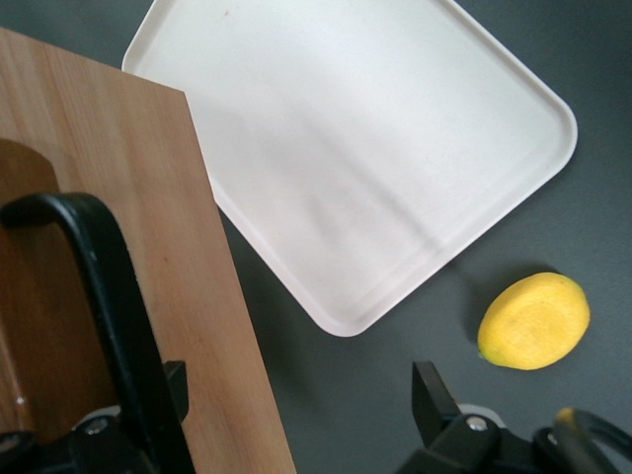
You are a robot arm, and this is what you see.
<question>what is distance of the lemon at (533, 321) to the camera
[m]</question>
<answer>Approx. 0.271 meters.</answer>
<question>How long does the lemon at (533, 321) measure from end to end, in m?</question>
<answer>Approx. 0.084 meters.</answer>
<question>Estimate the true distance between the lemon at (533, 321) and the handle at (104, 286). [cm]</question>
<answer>Approx. 27.4 centimeters.</answer>
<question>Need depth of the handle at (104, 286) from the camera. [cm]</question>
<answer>Approx. 10.2 centimeters.</answer>
